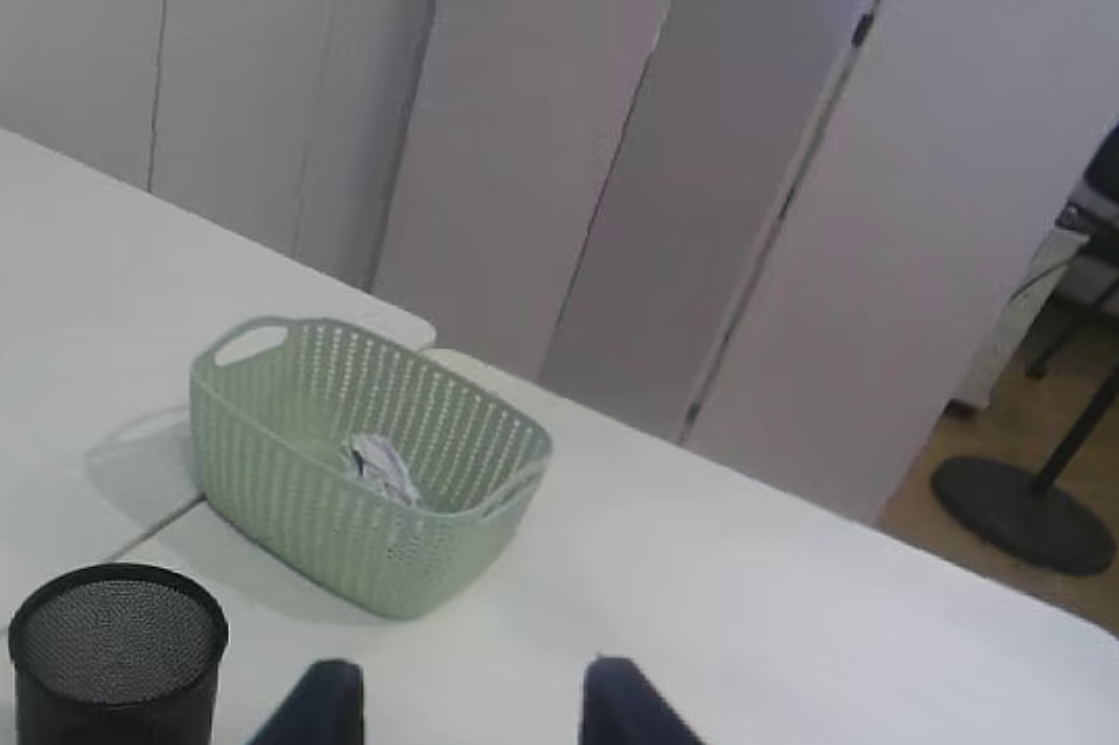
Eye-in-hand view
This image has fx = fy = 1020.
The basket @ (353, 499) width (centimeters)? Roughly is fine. 22 centimeters wide.
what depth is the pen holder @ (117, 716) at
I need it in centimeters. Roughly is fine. Depth: 38 centimeters.
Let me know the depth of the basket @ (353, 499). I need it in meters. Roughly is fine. I'd say 0.55 meters.
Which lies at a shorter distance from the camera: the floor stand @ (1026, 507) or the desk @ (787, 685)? The desk is in front.
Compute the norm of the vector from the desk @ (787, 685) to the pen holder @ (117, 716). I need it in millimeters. About 418 millimeters.
